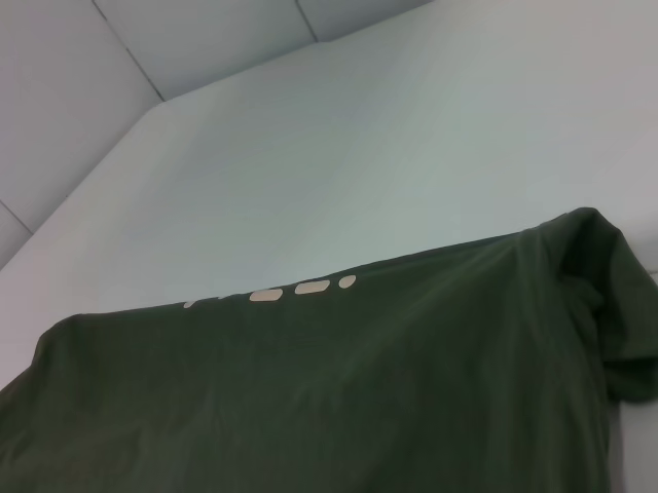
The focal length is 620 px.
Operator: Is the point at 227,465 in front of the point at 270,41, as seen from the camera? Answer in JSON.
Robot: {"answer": true}
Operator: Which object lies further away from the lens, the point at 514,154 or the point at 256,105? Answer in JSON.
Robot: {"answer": "point at 256,105"}
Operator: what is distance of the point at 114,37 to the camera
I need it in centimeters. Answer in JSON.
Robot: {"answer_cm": 115.1}
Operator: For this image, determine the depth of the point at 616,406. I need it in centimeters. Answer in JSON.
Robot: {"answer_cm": 30.3}
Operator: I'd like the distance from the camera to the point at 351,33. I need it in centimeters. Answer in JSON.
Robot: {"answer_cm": 97.4}
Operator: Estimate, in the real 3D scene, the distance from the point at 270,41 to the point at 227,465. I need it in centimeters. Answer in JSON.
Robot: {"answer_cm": 80.4}
